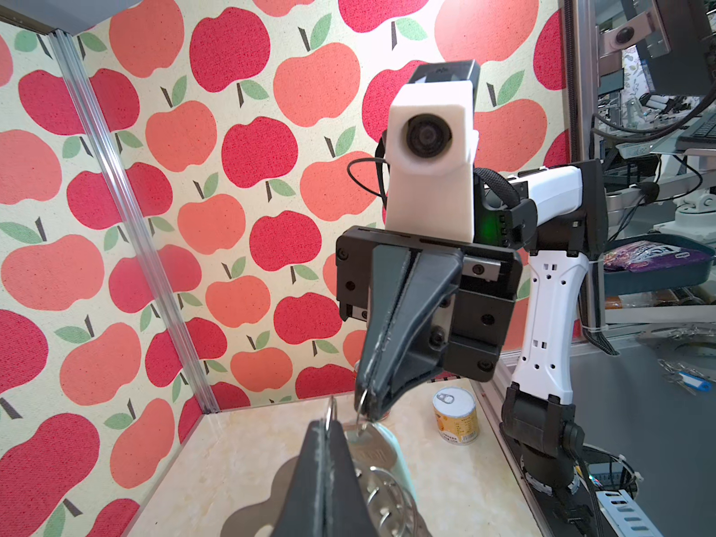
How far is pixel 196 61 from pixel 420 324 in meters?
0.773

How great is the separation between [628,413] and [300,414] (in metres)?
0.642

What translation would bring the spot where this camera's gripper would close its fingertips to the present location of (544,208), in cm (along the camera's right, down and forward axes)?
(21.2, -11.1, 25.9)

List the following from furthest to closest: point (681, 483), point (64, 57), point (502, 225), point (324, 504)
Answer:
point (64, 57), point (681, 483), point (502, 225), point (324, 504)

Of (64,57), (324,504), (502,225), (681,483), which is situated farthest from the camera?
(64,57)

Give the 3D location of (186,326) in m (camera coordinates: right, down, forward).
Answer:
(-0.498, 0.156, 0.819)

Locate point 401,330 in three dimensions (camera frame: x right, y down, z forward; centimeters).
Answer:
(1.9, 2.6, 14.2)

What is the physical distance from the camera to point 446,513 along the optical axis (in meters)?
0.485

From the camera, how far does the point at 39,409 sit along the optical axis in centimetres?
46.7

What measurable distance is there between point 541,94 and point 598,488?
65.1cm

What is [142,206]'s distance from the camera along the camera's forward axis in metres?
0.728

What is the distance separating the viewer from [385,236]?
0.672 feet

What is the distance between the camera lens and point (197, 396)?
33.22 inches

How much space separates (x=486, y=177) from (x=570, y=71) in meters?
0.556

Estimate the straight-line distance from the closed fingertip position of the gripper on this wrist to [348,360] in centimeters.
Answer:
75.6

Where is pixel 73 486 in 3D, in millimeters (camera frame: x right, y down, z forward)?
(-518, 371, 495)

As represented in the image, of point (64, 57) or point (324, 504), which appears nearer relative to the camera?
point (324, 504)

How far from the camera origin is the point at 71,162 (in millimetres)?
606

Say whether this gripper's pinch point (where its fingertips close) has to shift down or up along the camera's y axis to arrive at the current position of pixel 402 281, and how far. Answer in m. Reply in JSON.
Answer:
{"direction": "up", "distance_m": 0.043}

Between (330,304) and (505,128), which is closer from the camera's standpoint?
(505,128)

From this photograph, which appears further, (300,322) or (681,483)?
(300,322)

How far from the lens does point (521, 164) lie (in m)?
0.683

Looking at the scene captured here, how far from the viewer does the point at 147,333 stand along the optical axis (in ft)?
2.358

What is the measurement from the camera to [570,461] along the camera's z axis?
449 mm

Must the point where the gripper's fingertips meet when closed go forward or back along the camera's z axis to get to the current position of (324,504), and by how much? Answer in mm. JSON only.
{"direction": "back", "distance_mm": 28}

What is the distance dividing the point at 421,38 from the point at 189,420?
1.042 meters

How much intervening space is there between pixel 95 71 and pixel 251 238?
520 mm
